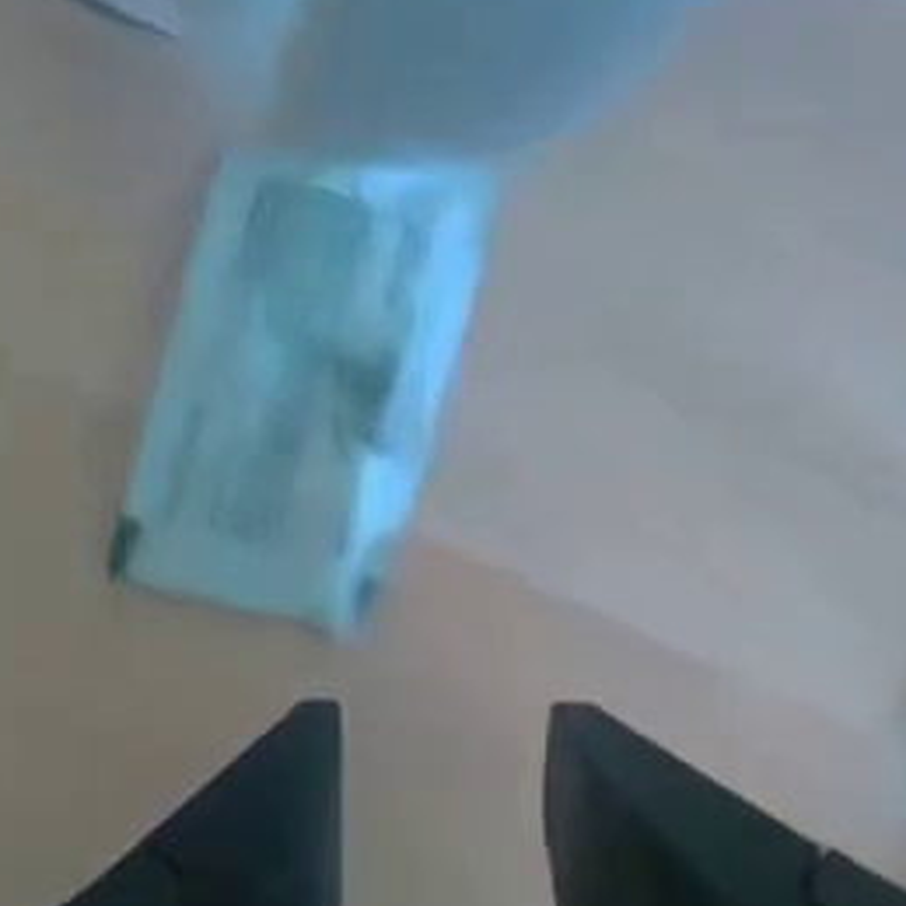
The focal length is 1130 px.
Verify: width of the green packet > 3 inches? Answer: no
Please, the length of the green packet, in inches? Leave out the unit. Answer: 2.1
